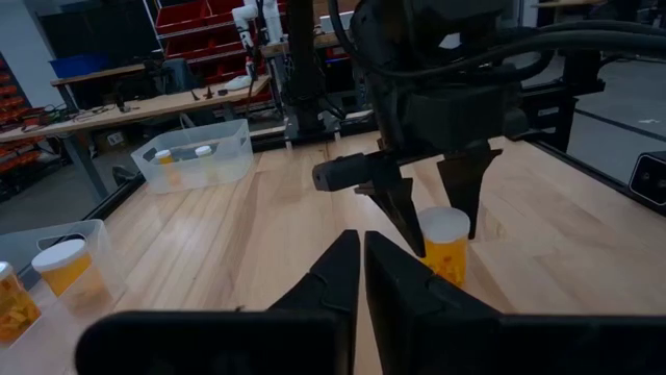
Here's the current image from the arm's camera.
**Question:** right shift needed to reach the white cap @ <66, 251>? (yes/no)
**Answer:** No

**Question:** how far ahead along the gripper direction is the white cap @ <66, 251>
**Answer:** I'd say 19.0 cm.

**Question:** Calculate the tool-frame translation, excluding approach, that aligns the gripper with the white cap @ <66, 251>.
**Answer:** Move 27.6 cm to the left and 11.2 cm down.

